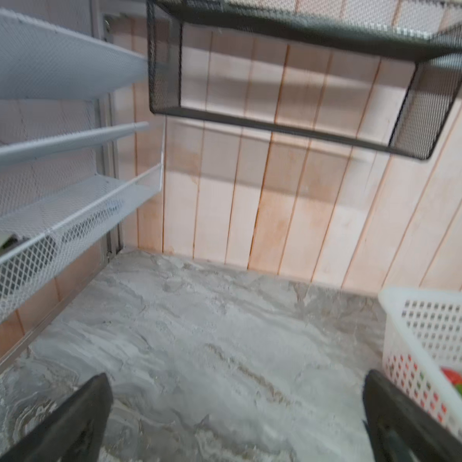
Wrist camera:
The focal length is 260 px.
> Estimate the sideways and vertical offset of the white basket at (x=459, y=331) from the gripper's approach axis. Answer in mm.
The in-plane displacement from the gripper axis to the white basket at (x=459, y=331) amounts to 302 mm to the right and 177 mm down.
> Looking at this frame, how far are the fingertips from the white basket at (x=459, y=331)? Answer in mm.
The distance separating the white basket at (x=459, y=331) from the fingertips is 401 mm.
